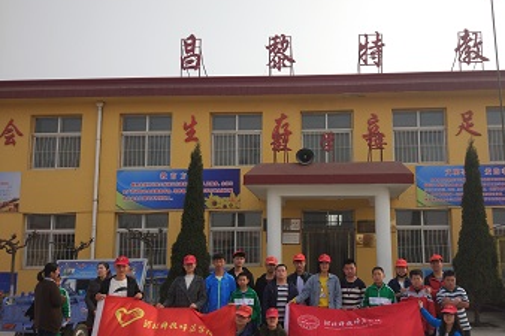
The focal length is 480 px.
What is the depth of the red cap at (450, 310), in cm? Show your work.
Opposite edges: (440, 310), (457, 312)
Actual span ≈ 20.9 cm
Apparent span = √((457 − 440)² + (312 − 310)²) = 17 px
Distance from the camera = focal length × actual span ÷ apparent span = 480 × 20.9 ÷ 17 = 590.1 cm
